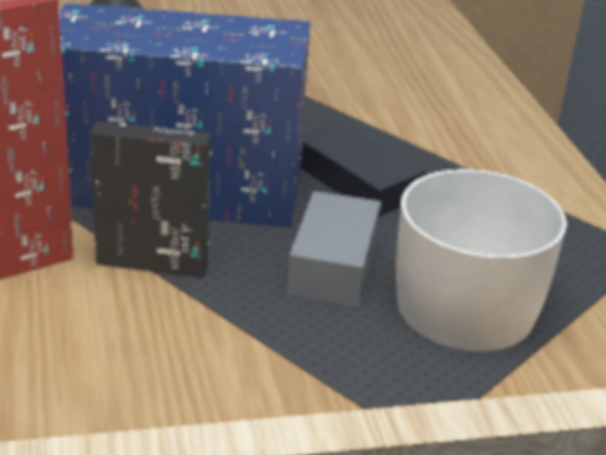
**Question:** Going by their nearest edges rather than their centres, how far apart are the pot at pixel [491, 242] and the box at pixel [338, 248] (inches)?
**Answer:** 0.9 inches

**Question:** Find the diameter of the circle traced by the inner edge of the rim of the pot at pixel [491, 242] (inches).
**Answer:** 4.3 inches

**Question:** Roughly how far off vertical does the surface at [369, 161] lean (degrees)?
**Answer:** 90°

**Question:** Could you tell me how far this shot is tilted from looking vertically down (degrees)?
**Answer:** 56°

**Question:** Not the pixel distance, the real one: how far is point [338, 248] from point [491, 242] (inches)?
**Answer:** 4.9 inches

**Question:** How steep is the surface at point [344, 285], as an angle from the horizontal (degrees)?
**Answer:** 90°

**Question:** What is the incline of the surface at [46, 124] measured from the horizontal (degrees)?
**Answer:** 90°

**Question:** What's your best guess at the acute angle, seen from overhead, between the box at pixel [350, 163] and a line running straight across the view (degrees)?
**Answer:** 50°

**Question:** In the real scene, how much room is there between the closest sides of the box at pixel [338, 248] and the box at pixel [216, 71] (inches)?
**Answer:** 0.6 inches

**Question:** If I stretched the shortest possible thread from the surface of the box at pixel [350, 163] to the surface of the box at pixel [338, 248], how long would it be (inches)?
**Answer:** 1.3 inches

